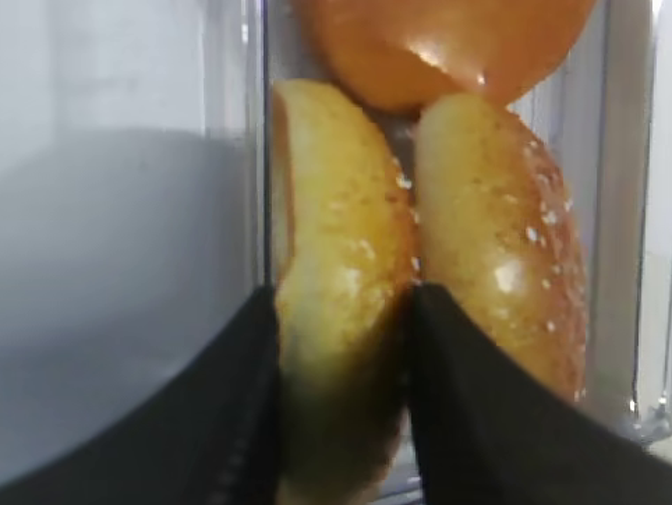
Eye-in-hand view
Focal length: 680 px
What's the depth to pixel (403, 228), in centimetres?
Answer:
Somewhere near 12.2 cm.
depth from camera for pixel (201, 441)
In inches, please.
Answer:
I'd estimate 2.8 in.
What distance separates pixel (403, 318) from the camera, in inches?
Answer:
About 4.6 in.
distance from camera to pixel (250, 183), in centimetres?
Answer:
The camera is 19.0 cm from pixel (250, 183).
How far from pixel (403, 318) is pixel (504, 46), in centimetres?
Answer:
I'd say 10.1 cm.
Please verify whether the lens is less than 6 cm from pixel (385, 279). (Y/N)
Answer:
N
